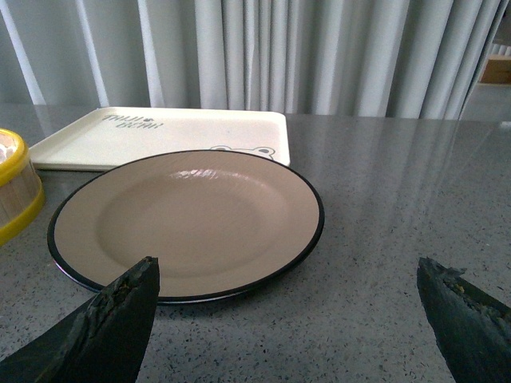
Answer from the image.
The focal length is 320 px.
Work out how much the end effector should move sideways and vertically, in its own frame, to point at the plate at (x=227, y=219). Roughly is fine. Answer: 4 cm left; 10 cm down
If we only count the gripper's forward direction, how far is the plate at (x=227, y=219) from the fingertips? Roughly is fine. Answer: 17 cm
